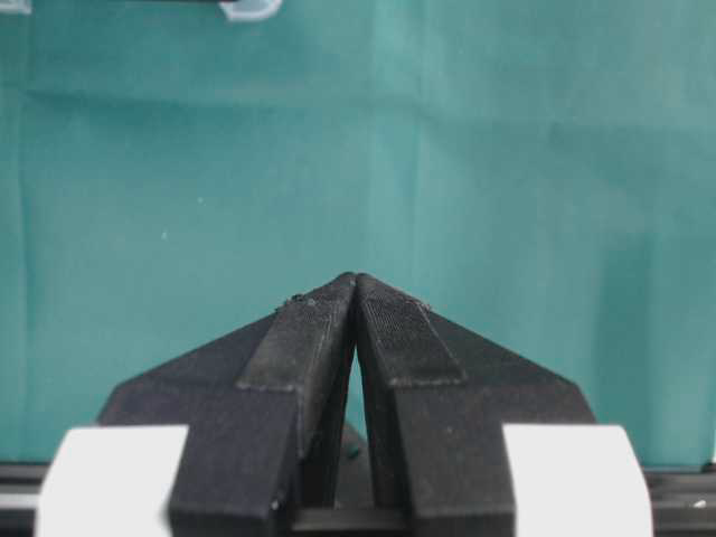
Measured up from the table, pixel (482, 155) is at 0.0cm.
